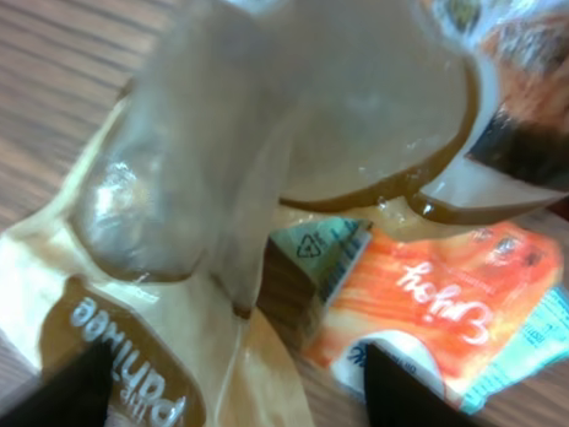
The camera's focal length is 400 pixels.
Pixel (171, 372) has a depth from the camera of 12.2 centimetres.
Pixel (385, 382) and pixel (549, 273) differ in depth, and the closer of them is pixel (385, 382).
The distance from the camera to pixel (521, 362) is 15.9 centimetres.
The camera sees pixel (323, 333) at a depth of 13.8 centimetres.
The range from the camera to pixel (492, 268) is 12.7 centimetres.
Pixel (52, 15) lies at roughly 13.8 centimetres from the camera.
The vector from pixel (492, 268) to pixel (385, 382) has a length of 6.8 centimetres.
